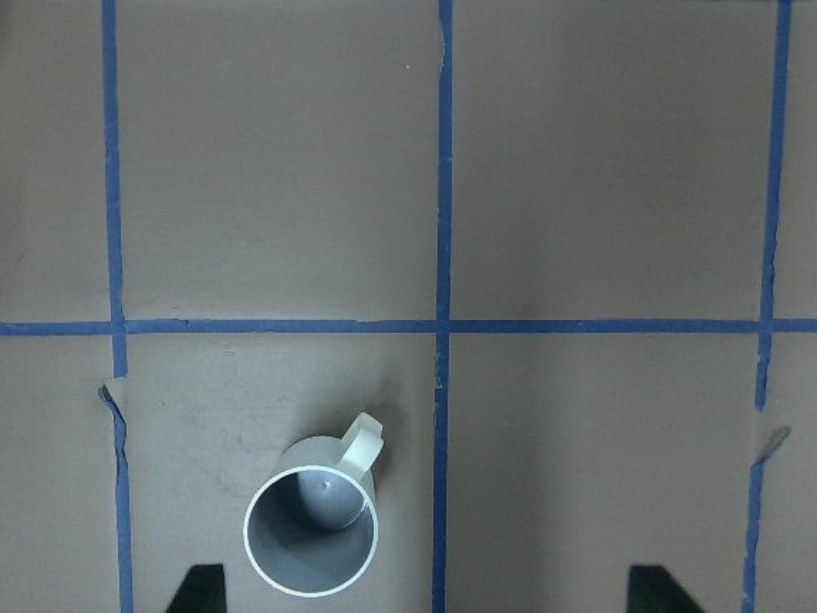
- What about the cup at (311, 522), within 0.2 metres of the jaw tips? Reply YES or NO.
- NO
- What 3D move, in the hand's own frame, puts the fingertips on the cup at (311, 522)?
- 0.057 metres left, then 0.114 metres down, then 0.329 metres forward
